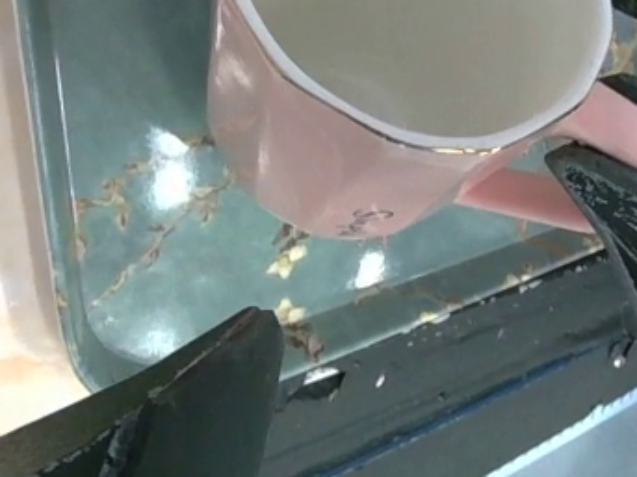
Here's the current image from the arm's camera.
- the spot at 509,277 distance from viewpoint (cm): 38
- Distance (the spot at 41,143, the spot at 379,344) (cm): 17
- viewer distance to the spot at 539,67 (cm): 18
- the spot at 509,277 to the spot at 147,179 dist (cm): 19
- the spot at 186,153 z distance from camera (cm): 26
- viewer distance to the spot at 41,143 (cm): 23
